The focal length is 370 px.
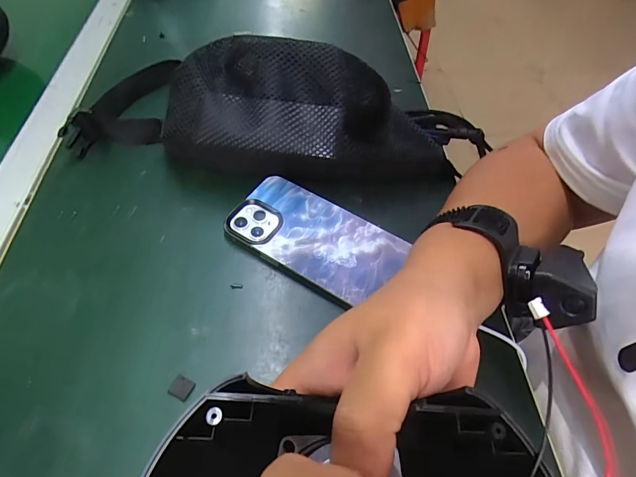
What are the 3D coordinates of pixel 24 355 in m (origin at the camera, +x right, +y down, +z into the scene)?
(-0.200, 0.079, 0.254)

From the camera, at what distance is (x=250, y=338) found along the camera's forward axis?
27.5 centimetres

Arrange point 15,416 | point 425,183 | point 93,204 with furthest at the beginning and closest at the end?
point 425,183
point 93,204
point 15,416

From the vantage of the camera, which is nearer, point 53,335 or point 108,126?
point 53,335

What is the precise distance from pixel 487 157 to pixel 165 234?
0.949 ft

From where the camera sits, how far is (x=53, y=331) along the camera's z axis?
264mm

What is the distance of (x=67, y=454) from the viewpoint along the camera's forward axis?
223mm

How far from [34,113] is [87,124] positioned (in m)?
0.090

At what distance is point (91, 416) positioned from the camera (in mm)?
236

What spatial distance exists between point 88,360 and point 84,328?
0.026 meters

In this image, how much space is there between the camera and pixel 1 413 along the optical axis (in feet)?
0.761

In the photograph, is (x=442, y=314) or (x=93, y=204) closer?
(x=442, y=314)

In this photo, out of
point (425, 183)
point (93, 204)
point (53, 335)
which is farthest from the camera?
point (425, 183)

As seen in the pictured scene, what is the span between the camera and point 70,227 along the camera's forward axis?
1.031 feet

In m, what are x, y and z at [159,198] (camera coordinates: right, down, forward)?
(-0.144, -0.037, 0.339)

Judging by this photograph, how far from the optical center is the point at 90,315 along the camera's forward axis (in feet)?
0.894

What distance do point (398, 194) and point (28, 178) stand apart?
353mm

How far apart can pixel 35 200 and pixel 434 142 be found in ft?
1.213

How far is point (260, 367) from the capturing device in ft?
0.863

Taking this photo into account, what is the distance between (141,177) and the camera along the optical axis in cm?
34.6

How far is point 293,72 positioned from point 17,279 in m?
0.269

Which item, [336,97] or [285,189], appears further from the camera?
[285,189]

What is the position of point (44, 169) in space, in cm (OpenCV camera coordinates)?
(-25.1, -6.3, 34.1)
